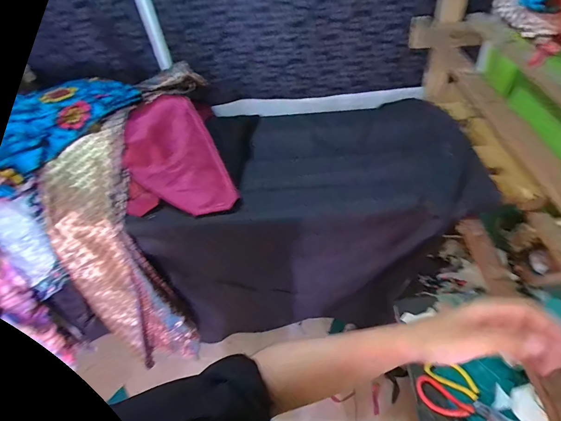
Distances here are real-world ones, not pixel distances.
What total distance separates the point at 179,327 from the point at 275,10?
1104 millimetres

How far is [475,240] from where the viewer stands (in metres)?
0.715

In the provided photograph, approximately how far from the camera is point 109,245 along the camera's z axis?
0.845 m

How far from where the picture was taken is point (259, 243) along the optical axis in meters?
0.987

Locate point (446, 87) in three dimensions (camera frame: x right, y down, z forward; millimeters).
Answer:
(555, -412, 1124)

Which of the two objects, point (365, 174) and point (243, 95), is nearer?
point (365, 174)

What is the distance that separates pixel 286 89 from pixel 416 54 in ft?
1.572

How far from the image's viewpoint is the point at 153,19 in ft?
3.583

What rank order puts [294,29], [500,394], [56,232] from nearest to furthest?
[500,394] → [56,232] → [294,29]

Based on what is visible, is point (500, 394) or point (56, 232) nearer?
point (500, 394)

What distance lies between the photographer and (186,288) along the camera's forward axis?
41.38 inches

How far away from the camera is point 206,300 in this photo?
1.086 metres

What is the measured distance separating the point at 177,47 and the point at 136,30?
0.219 metres

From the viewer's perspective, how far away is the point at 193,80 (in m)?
1.167

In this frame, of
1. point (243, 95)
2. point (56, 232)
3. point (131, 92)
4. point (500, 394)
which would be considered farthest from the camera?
point (243, 95)

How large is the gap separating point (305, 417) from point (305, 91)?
4.131ft

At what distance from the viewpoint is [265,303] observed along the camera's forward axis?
1101mm

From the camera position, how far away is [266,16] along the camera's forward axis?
3.711 ft

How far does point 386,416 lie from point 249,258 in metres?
0.806

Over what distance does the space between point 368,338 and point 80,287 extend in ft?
2.788

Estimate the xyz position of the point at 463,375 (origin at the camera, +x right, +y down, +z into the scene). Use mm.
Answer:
(389, 350, 712)

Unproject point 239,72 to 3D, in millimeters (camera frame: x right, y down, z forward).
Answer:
(-153, -515, 1247)
